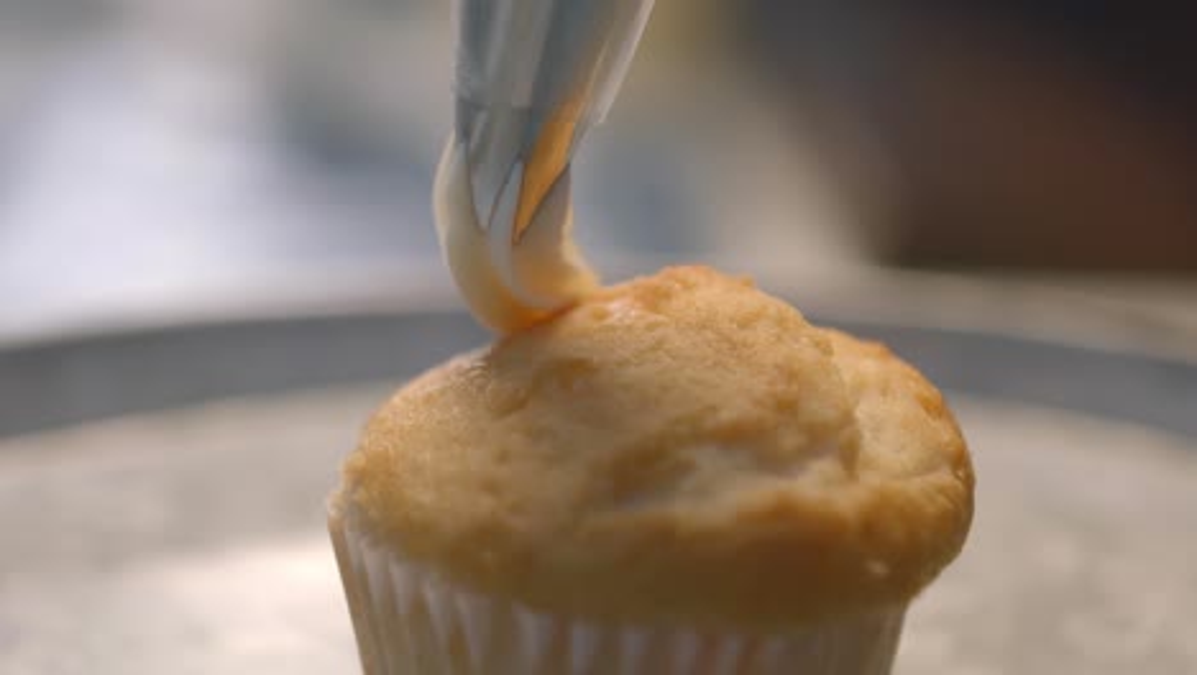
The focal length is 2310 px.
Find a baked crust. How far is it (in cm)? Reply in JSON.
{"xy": [668, 466], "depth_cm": 24.8}
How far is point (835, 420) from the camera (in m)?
0.256
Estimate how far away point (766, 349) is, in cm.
26.1
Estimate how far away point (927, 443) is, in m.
0.264
